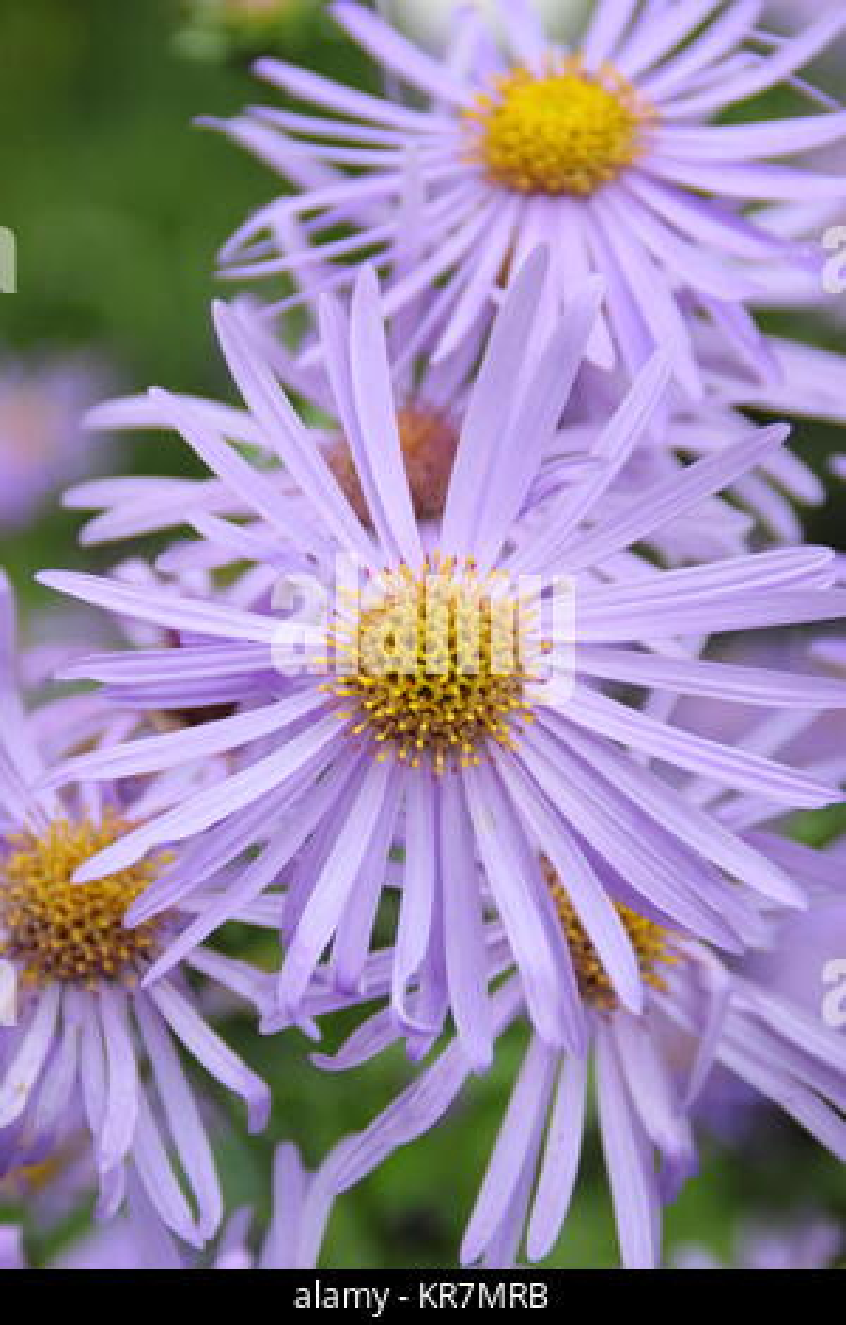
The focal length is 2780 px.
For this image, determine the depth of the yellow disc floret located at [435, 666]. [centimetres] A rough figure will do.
17 cm.
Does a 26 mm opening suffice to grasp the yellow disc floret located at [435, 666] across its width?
Yes.
